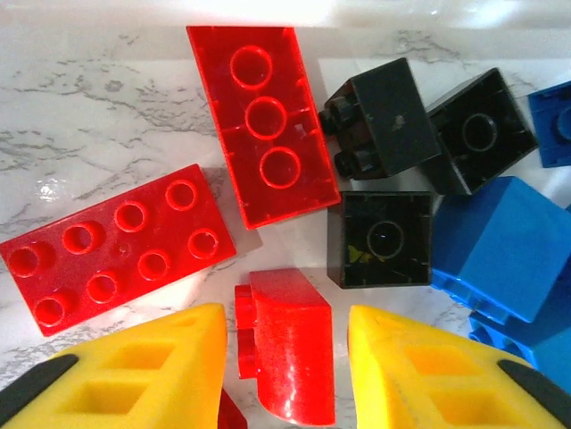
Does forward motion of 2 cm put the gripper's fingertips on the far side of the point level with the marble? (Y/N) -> N
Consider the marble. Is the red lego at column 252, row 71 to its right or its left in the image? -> right
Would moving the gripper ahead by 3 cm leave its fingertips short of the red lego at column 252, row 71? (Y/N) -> Y
